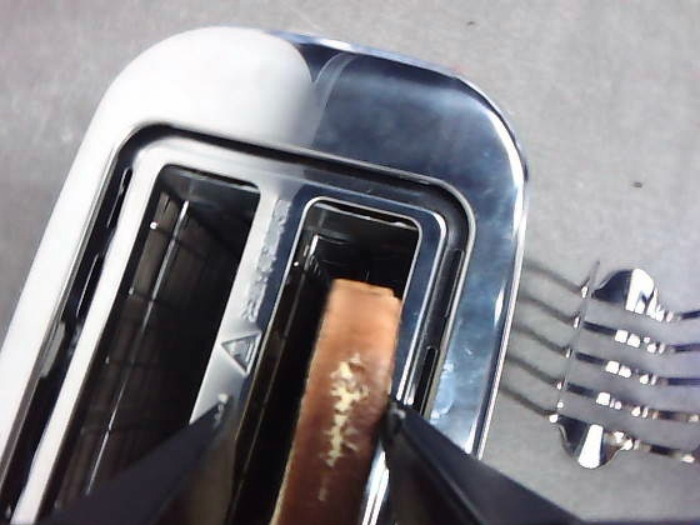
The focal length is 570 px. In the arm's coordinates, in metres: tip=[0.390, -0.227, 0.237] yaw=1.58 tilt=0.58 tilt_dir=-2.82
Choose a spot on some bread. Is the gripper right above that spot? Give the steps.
Bread: at (338, 414)
Going straight down, the gripper lands at: (309, 415)
Error right in the picture ≈ 0.008 m
Error up in the picture ≈ 0.000 m
Picture right, in the arm's axes = (cos(yaw), sin(yaw)) = (cos(1.58), sin(1.58)) = (-0.009, 1.000)
Picture up, in the arm's axes = (-sin(yaw), cos(yaw)) = (-1.000, -0.009)
Move = error right × picture right + error up × picture up = 0.008 × (-0.009, 1.000) + 0.000 × (-1.000, -0.009) = (0.000, 0.008) m
Goal = tip + move = (0.390, -0.227) + (0.000, 0.008) = (0.390, -0.219) m
Distance to move = √(0.000² + 0.008²) = 0.008 m
Lined up (within 0.02 m)? 0.008 < 0.02, so yes
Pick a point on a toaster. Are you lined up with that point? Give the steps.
Toaster: at (264, 88)
Going straight down, the gripper lands at: (309, 415)
Error right in the picture ≈ -0.022 m
Error up in the picture ≈ 0.108 m
Picture right, in the arm's axes = (cos(yaw), sin(yaw)) = (cos(1.58), sin(1.58)) = (-0.009, 1.000)
Picture up, in the arm's axes = (-sin(yaw), cos(yaw)) = (-1.000, -0.009)
Move = error right × picture right + error up × picture up = -0.022 × (-0.009, 1.000) + 0.108 × (-1.000, -0.009) = (-0.108, -0.023) m
Goal = tip + move = (0.390, -0.227) + (-0.108, -0.023) = (0.282, -0.250) m
Distance to move = √((-0.108)² + (-0.023)²) = 0.110 m
Lined up (within 0.02 m)? 0.110 ≥ 0.02, so no
